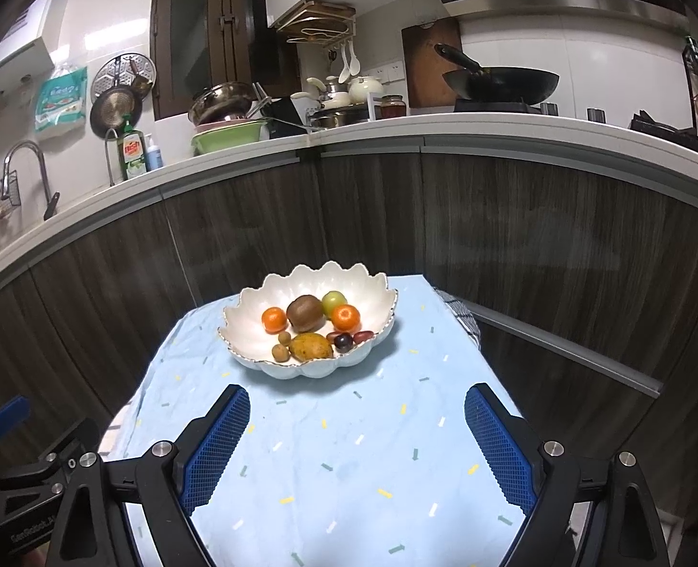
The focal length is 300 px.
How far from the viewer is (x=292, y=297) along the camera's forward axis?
0.57m

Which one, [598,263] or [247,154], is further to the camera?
[247,154]

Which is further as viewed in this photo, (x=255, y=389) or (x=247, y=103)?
(x=247, y=103)

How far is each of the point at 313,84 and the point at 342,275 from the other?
98.0cm

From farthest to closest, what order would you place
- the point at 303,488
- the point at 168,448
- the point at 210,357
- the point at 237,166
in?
the point at 237,166 > the point at 210,357 > the point at 303,488 > the point at 168,448

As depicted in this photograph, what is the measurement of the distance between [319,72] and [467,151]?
3.827 feet

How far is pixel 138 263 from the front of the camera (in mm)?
582

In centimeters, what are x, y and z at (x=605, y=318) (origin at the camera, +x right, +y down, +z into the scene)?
(43.6, 5.0, 36.2)

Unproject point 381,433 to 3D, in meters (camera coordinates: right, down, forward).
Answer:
(0.036, 0.170, 0.306)

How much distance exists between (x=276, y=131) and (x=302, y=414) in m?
1.18

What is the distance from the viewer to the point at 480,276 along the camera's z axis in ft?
1.82

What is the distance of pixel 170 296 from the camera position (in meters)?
0.66

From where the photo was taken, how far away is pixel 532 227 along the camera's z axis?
1.411ft

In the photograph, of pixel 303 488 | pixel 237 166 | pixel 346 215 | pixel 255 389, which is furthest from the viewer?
pixel 346 215

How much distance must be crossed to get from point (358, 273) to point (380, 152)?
0.968ft

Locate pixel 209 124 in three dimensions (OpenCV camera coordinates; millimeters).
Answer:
(-483, -560, 840)

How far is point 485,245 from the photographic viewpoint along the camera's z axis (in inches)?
20.45

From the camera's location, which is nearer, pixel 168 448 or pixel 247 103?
pixel 168 448

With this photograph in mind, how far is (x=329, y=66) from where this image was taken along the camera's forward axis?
1.17 metres

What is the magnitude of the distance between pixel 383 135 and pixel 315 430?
56.5cm

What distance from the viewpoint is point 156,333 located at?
0.65 meters

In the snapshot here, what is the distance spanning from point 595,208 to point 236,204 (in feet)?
2.55

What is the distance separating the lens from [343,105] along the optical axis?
1.16 m
